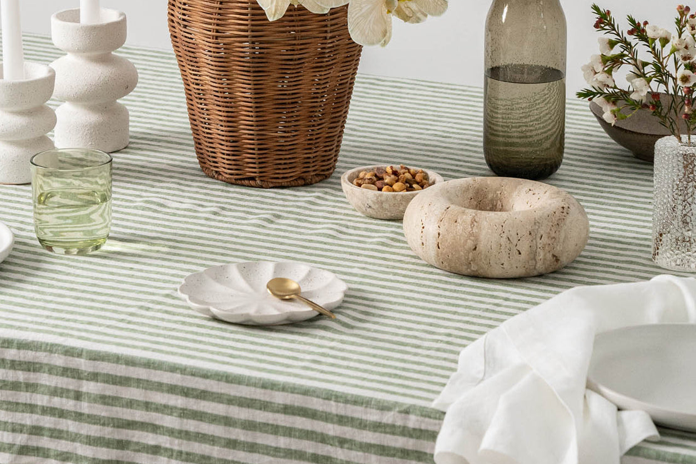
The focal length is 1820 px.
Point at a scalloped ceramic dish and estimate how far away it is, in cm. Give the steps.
Pixel: (254, 294)
Endpoints: (181, 292), (345, 291)
Apparent span = sqrt((345 - 181)**2 + (292 - 291)**2) = 164 px
Physical span ~ 15.8 cm
Distance = focal length * physical span / apparent span = 1820 * 15.8 / 164 = 175.3 cm
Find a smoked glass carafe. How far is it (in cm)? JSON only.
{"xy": [523, 64], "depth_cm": 199.5}
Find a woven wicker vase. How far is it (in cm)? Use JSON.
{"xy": [256, 72], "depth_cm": 197.8}
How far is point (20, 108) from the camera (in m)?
2.02
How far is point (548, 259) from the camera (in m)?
1.79
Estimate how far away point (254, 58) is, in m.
1.97
